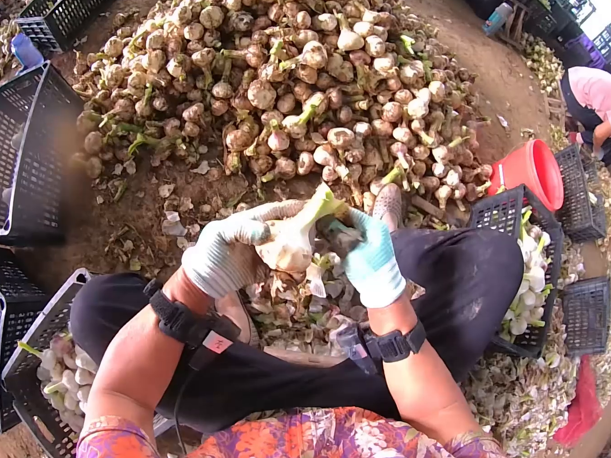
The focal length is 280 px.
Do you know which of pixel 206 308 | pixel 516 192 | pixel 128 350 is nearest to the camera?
pixel 128 350

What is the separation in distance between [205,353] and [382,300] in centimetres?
20.3

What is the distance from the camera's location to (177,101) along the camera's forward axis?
21.93 inches

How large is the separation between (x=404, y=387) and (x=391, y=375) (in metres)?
0.022

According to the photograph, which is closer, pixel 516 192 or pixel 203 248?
pixel 203 248

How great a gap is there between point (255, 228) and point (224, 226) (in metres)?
0.032

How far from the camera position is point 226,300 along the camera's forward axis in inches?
21.69

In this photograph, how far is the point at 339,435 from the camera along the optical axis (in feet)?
0.763

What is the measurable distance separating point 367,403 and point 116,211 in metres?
0.672

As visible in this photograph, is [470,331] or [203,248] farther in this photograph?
[470,331]

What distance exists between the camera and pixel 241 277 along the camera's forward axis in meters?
0.284

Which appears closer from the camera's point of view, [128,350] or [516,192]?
[128,350]

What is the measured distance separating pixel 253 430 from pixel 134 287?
0.201m

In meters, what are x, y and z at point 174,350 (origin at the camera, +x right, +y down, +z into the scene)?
(-0.140, 0.133, 0.259)

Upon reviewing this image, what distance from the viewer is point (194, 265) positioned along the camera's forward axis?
25.6 cm

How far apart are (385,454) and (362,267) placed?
185 mm

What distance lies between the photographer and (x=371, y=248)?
0.280 metres

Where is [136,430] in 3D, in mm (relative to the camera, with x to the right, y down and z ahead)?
(-149, 182, 167)

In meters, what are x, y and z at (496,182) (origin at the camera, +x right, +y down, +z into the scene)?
(0.666, -0.157, 0.799)

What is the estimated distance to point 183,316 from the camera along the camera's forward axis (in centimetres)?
25.0

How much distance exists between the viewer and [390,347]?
274 millimetres

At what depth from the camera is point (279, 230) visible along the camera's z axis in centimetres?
25.3

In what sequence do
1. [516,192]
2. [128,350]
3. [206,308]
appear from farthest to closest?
[516,192]
[206,308]
[128,350]
